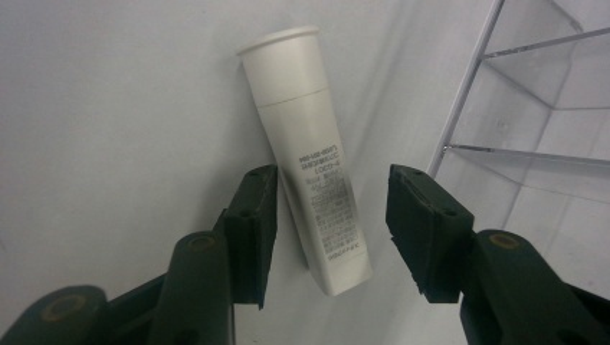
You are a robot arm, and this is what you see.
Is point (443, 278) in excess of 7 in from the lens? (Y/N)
N

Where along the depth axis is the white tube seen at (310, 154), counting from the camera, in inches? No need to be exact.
4 in

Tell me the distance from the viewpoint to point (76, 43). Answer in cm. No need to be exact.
9 cm

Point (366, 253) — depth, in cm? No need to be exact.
12 cm

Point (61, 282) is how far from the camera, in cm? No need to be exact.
10 cm

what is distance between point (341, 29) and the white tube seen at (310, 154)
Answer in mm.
53 mm

